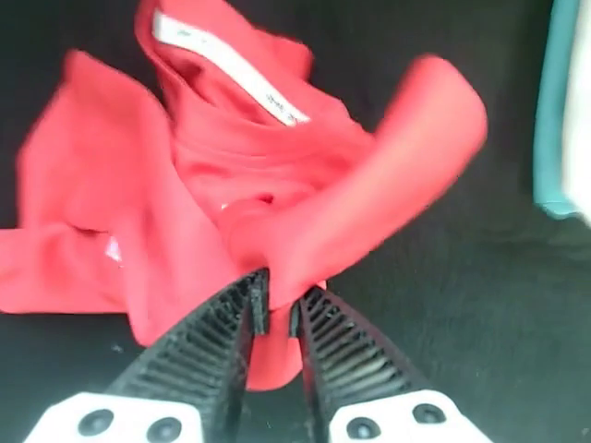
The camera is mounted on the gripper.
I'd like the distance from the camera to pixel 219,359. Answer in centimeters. approximately 9.3 centimeters
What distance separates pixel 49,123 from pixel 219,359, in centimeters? approximately 18.9 centimeters
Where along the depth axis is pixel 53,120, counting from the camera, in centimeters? approximately 22.2 centimeters
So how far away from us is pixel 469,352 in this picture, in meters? approximately 0.235 meters
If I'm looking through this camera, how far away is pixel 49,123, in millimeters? approximately 222 millimeters
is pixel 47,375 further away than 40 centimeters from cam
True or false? false
